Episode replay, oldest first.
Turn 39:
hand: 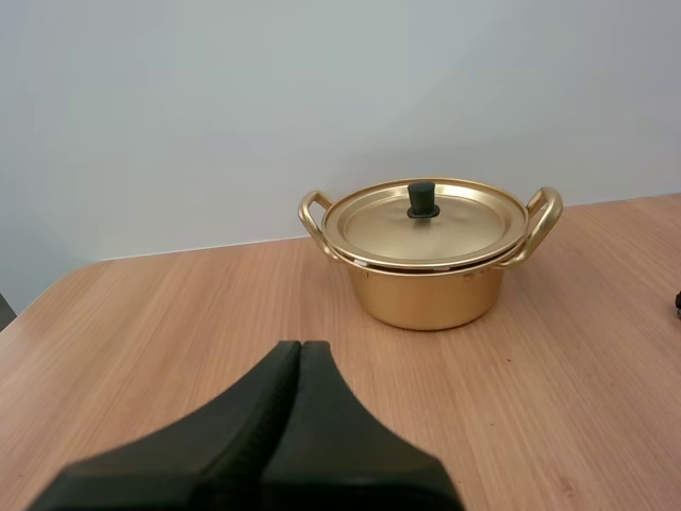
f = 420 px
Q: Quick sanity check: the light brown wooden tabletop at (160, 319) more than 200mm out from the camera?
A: Yes.
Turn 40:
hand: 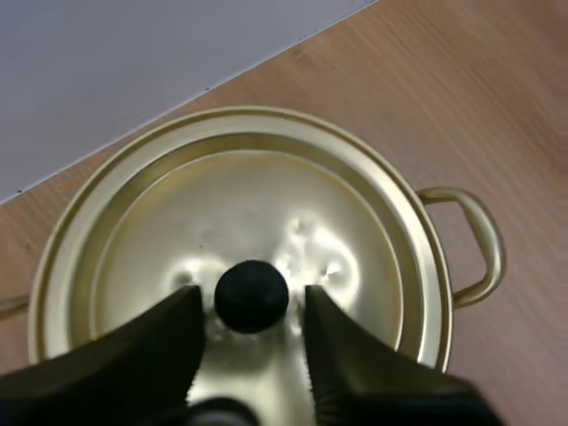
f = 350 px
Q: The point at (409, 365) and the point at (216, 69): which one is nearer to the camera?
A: The point at (409, 365).
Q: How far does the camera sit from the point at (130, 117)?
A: 228mm.
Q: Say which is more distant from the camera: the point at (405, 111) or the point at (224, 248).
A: The point at (405, 111).
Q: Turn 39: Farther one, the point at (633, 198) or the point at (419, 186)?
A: The point at (633, 198).
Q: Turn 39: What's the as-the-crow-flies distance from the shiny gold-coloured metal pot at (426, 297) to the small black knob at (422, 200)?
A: 80mm.
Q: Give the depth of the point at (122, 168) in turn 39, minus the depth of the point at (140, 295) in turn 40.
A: 311mm.
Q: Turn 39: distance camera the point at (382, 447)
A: 62mm.
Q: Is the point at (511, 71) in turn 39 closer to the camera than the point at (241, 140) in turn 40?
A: No.
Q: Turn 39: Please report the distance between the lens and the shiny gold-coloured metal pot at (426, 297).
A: 302mm.
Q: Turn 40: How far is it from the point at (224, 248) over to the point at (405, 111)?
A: 181mm.
